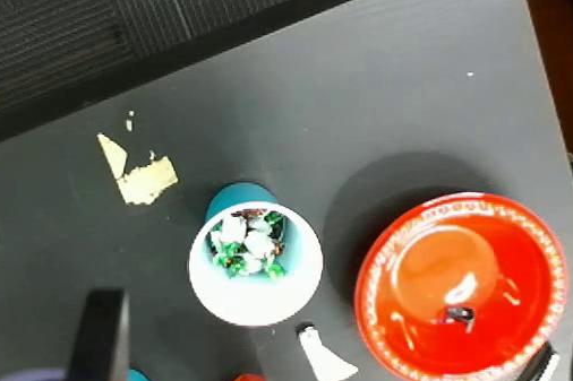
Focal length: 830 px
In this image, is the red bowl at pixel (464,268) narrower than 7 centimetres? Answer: No.
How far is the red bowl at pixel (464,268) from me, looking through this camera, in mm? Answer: Roughly 754 millimetres.
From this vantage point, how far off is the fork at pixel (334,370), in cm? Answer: 77.4 centimetres, roughly.
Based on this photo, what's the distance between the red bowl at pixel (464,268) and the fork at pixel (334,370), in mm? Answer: Just about 151 millimetres.
